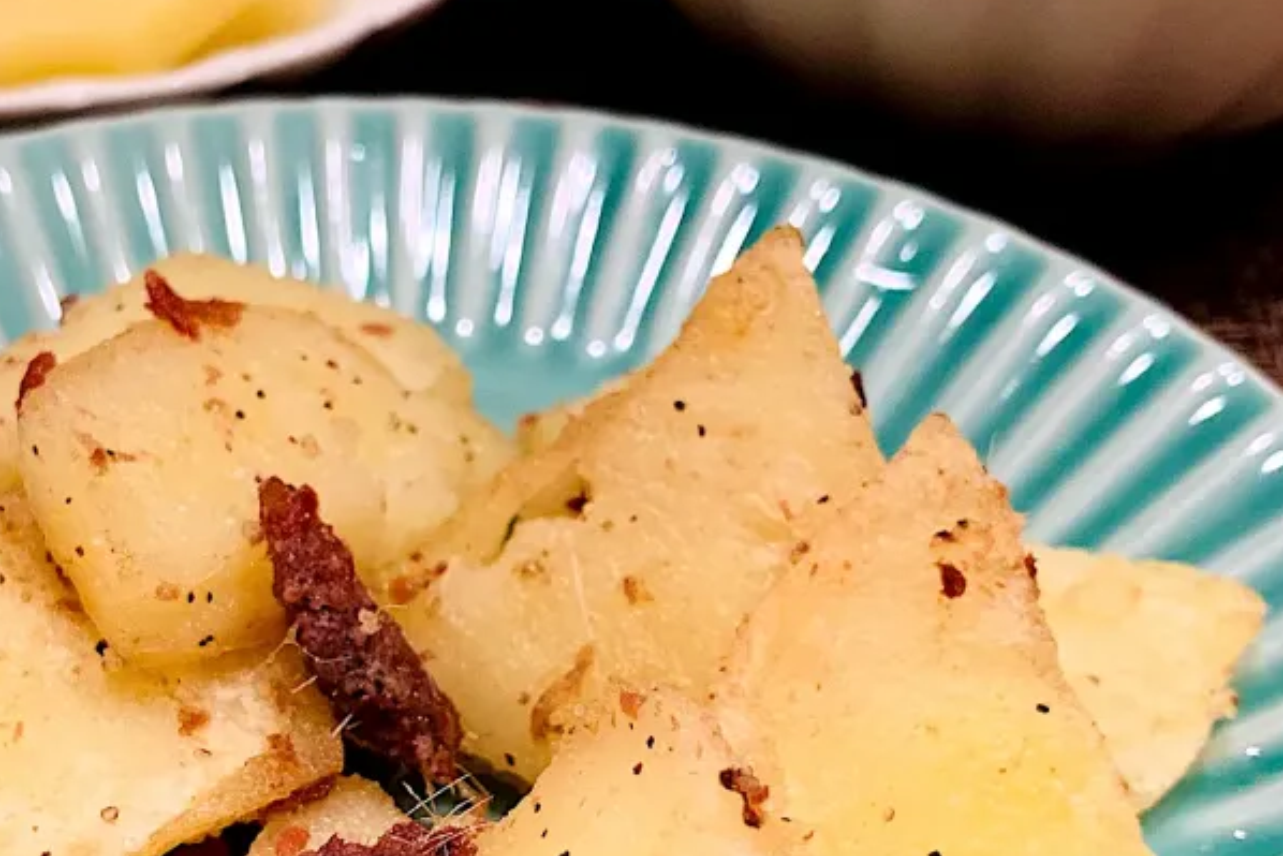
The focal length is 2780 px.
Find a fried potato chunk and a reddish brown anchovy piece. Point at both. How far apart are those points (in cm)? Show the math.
Fried potato chunk: at (947, 758), depth ≈ 20.2 cm
Reddish brown anchovy piece: at (355, 642), depth ≈ 20.5 cm
Offset in the image plane ≈ 4.4 cm
Depth offset = 20.5 - 20.2 = 0.3 cm
Distance = √(offset in the image plane² + depth offset²) = √(4.4² + 0.3²) = 4.4 cm
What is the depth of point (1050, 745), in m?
0.202
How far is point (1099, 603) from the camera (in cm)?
21.9
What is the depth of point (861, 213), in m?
0.251
